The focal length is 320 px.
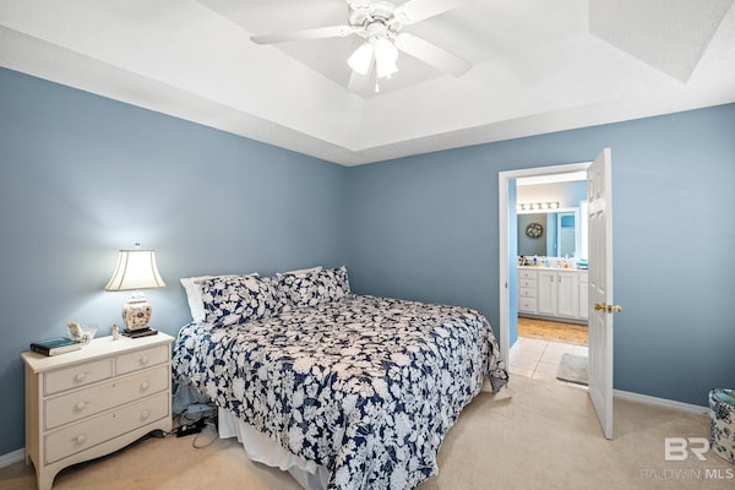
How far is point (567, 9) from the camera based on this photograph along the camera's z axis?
6.58 feet

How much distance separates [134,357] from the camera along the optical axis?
2.14 m

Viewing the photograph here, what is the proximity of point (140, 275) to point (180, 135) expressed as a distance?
1.25 metres

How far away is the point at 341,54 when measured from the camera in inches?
104

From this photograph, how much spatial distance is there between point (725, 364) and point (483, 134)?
262 centimetres

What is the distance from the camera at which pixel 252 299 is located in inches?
109

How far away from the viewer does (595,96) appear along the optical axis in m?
2.35

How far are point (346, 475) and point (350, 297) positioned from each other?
2.36 m

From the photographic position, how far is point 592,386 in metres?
2.65

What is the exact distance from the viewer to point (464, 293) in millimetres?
3511

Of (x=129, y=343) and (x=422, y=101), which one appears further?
(x=422, y=101)

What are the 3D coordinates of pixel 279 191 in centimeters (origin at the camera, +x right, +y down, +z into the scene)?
(-96, -59, 360)

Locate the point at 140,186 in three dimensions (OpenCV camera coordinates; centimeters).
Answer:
(-175, -45, 255)

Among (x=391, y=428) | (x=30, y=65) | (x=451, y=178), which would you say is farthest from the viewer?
(x=451, y=178)

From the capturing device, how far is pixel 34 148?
211cm

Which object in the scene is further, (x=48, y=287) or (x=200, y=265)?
(x=200, y=265)

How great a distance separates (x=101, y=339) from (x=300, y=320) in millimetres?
1330

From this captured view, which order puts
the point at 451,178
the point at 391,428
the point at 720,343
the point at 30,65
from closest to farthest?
the point at 391,428 < the point at 30,65 < the point at 720,343 < the point at 451,178

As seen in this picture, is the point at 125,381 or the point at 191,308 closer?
the point at 125,381

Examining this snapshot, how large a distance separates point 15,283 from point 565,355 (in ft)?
15.9

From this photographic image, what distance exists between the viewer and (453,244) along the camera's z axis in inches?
142

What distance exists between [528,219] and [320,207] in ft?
13.0

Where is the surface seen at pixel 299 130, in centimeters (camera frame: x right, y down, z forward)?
(-63, -107, 304)
